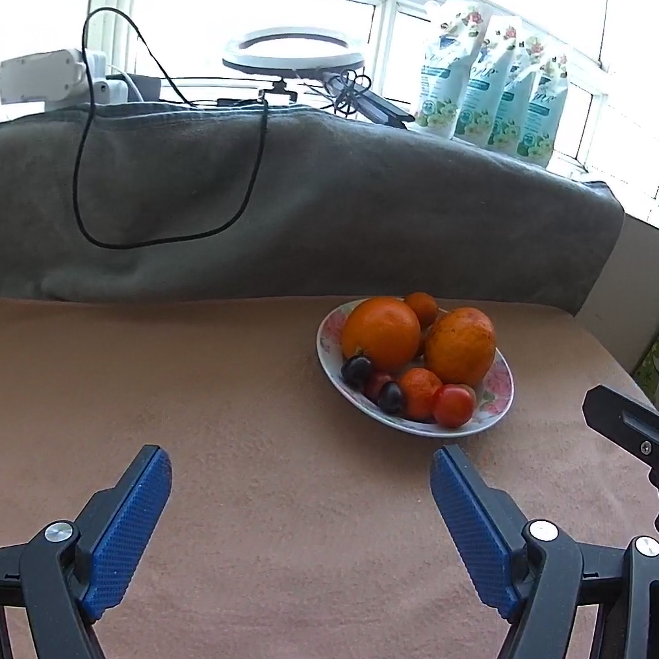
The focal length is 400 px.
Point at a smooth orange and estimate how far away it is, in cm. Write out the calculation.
Position in the image: (382, 329)
Opposite edges: (346, 319), (418, 345)
Span in pixels = √((418 − 346)² + (345 − 319)²) = 77 px
True span ≈ 6.4 cm
Distance = focal length × true span / span in pixels = 400 × 6.4 / 77 = 33.2 cm
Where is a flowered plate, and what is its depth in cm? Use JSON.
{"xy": [494, 393], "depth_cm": 31.4}
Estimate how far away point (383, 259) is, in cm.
39.0
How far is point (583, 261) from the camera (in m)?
0.435
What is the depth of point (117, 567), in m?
0.071
